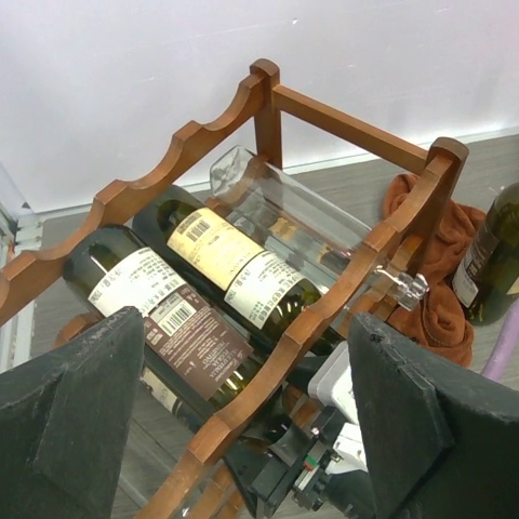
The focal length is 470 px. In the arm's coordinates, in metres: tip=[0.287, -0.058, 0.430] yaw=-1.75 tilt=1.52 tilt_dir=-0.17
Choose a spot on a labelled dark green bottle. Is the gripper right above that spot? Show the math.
Labelled dark green bottle: pixel (237, 273)
Where the gripper would land: (267, 458)
Offset right in the image ≈ -0.026 m
Offset up in the image ≈ 0.175 m
Image right, in the arm's axes = (cos(yaw), sin(yaw)) = (cos(-1.75), sin(-1.75)) = (-0.178, -0.984)
Image up, in the arm's axes = (-sin(yaw), cos(yaw)) = (0.984, -0.178)
Move = offset right * image right + offset up * image up = -0.026 * (-0.178, -0.984) + 0.175 * (0.984, -0.178) = (0.177, -0.006) m
Goal = tip + move = (0.287, -0.058) + (0.177, -0.006) = (0.464, -0.064) m
Distance to move = sqrt(0.177^2 + (-0.006)^2) = 0.177 m
Lined up (within 0.02 m)? 0.177 >= 0.02, so no
